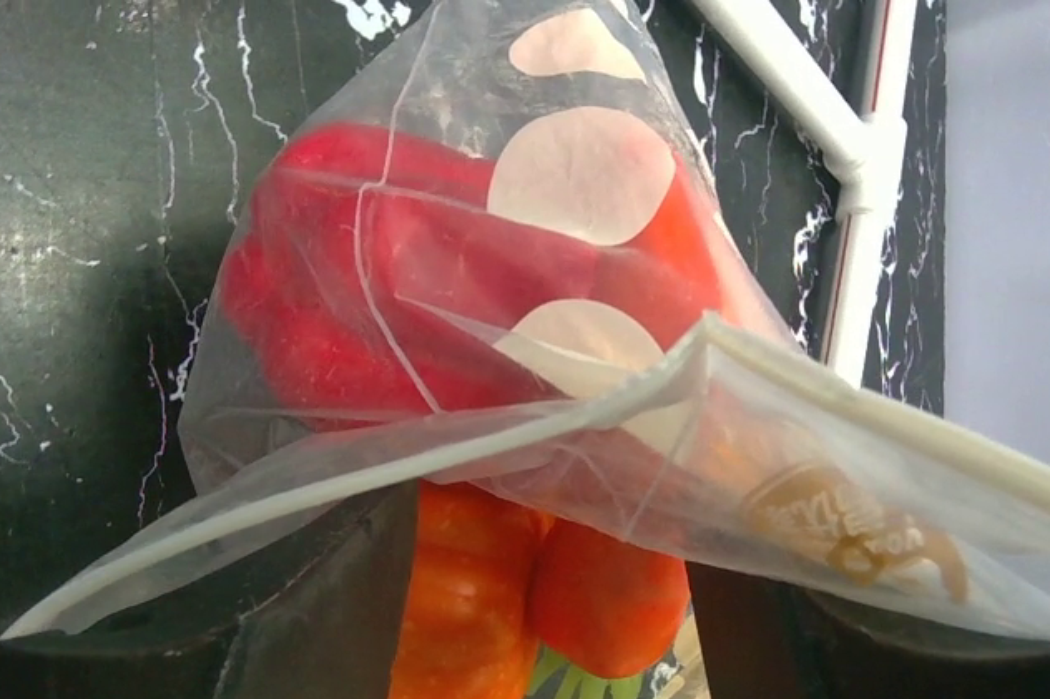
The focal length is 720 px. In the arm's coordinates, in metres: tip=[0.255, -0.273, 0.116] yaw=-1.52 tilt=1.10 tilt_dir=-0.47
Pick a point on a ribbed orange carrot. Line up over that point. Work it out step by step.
Ribbed orange carrot: at (456, 640)
Spot straight below the gripper: (319, 463)
Error right in the picture: about -0.017 m, after correcting for the viewing angle (in raw pixels, the point is right of the landing spot)
Error up in the picture: about -0.029 m
Picture right, in the arm's axes = (cos(yaw), sin(yaw)) = (cos(-1.52), sin(-1.52)) = (0.051, -0.999)
Picture up, in the arm's axes = (-sin(yaw), cos(yaw)) = (0.999, 0.051)
Move = error right * picture right + error up * picture up = -0.017 * (0.051, -0.999) + (-0.029) * (0.999, 0.051) = (-0.030, 0.016) m
New position = tip + move = (0.255, -0.273) + (-0.030, 0.016) = (0.225, -0.257) m
Distance to move = sqrt((-0.030)^2 + 0.016^2) = 0.034 m
Lined up already (within 0.02 m)? 0.034 >= 0.02, so no
